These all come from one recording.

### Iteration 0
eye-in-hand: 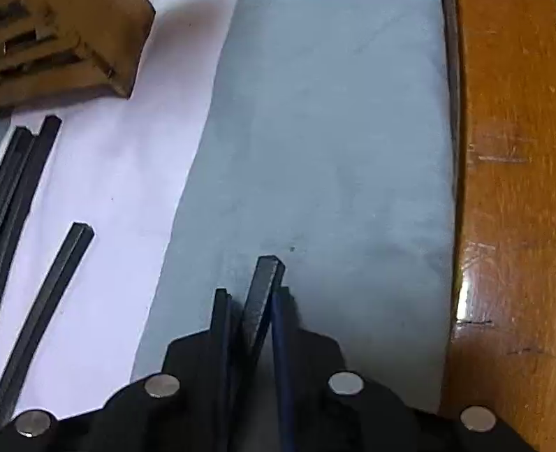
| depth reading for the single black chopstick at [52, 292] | 0.153m |

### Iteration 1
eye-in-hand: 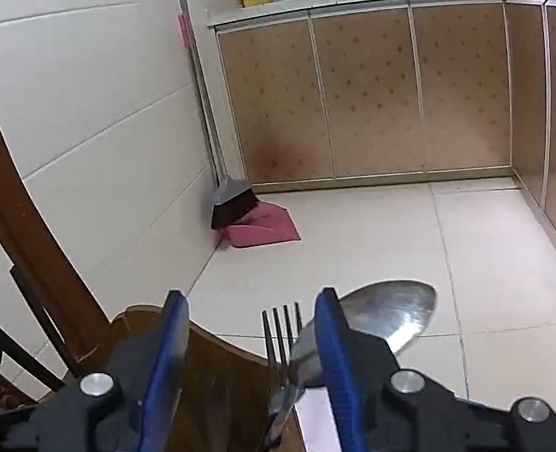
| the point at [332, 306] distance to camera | 0.114m |
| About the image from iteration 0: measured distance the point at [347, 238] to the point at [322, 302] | 0.021m |

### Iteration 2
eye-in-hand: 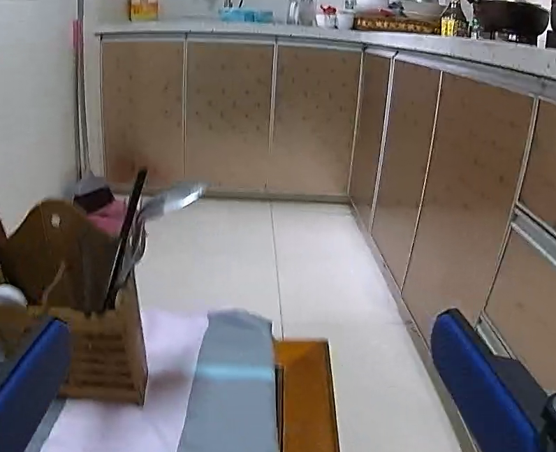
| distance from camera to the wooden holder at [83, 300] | 0.397m |
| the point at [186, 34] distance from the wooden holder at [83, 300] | 1.567m |
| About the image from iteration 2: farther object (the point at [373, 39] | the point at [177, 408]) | The point at [373, 39] |
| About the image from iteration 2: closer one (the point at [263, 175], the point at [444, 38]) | The point at [444, 38] |

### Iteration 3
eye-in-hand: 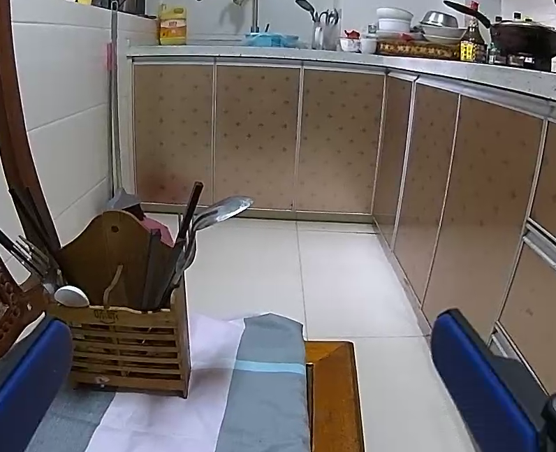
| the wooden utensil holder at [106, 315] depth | 0.402m |
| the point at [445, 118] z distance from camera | 1.167m |
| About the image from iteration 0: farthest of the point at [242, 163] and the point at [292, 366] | The point at [242, 163] |
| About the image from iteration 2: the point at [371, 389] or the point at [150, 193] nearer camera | The point at [371, 389] |
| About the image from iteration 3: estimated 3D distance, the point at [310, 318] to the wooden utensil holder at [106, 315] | 1.024m |
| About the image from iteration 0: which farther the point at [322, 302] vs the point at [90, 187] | The point at [90, 187] |
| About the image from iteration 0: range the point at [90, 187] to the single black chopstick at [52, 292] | 0.047m |
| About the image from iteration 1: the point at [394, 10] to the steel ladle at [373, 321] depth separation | 1.267m |
